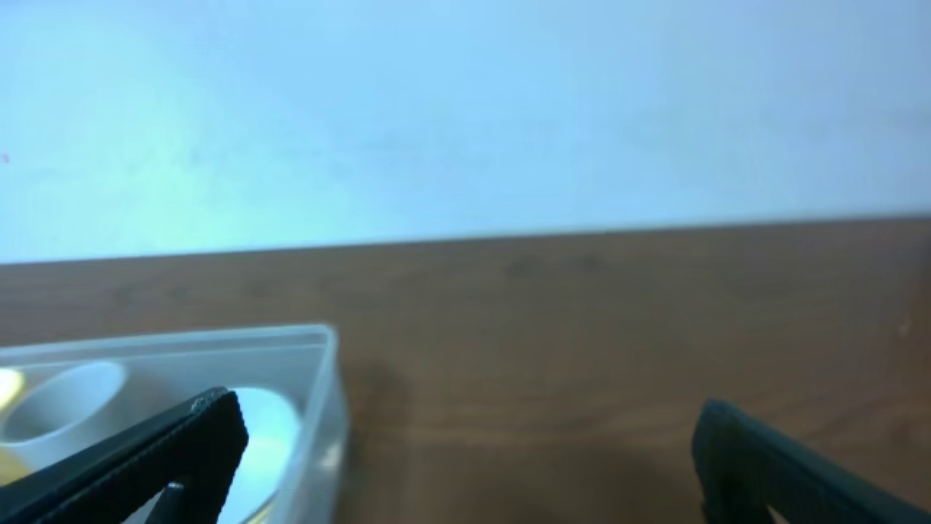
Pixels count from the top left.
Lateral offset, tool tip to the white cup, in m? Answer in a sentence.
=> Compared with the fingertips, the white cup sits off to the side by 0.243 m to the left.
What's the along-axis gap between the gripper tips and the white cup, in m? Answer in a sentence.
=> Counting only the direction the gripper points, the white cup is ahead of the jaw tips by 0.163 m.
